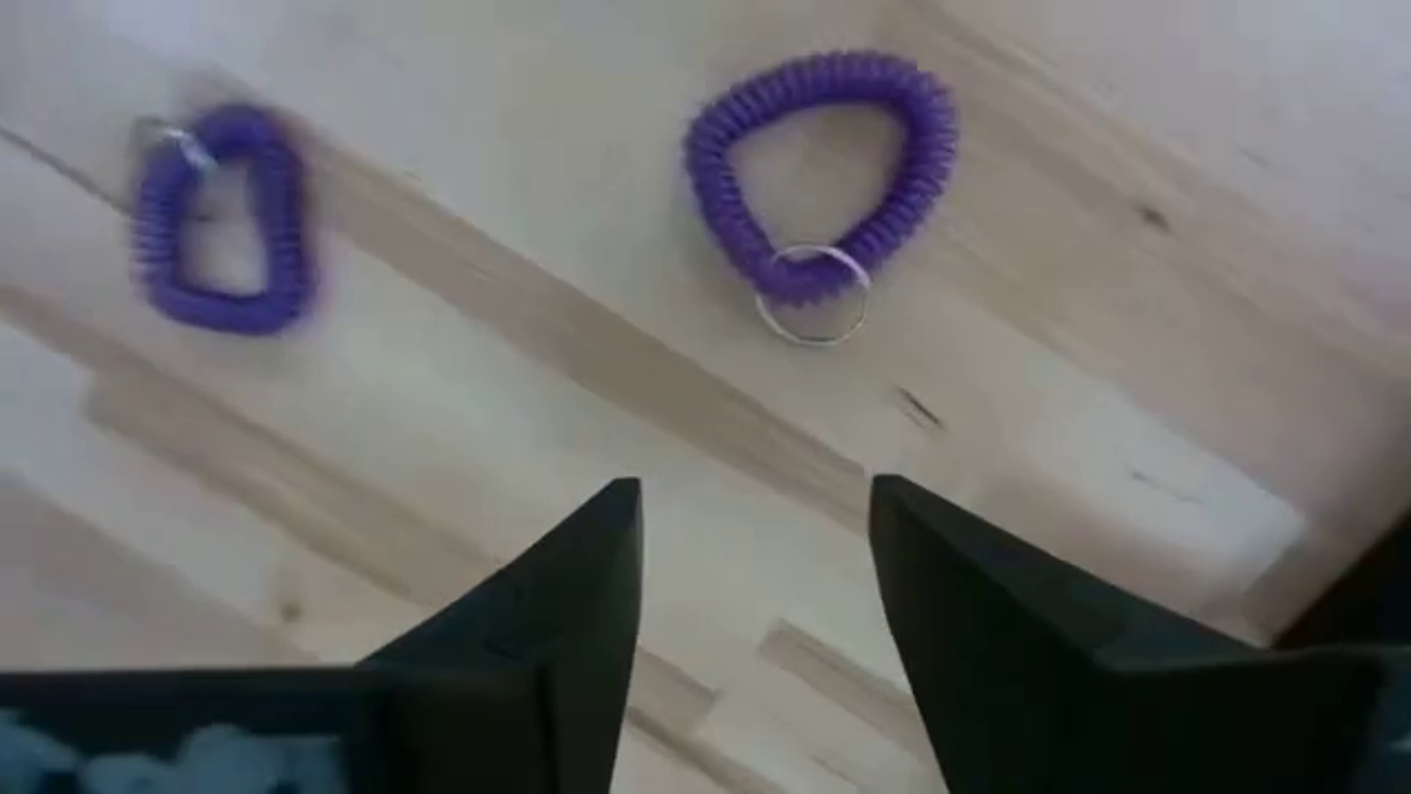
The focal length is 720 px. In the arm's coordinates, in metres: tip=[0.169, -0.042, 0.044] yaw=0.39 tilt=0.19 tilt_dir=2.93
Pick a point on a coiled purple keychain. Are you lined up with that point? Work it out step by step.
Coiled purple keychain: at (841, 78)
Going straight down, the gripper lands at: (788, 420)
Gap right in the picture ≈ 0.008 m
Gap up in the picture ≈ 0.070 m
Picture right, in the arm's axes = (cos(yaw), sin(yaw)) = (cos(0.39), sin(0.39)) = (0.925, 0.380)
Picture up, in the arm's axes = (-sin(yaw), cos(yaw)) = (-0.380, 0.925)
Move = gap right × picture right + gap up × picture up = 0.008 × (0.925, 0.380) + 0.070 × (-0.380, 0.925) = (-0.019, 0.068) m
Goal = tip + move = (0.169, -0.042) + (-0.019, 0.068) = (0.150, 0.026) m
Length of the move = √((-0.019)² + 0.068²) = 0.071 m
Lined up (within 0.02 m)? 0.071 ≥ 0.02, so no
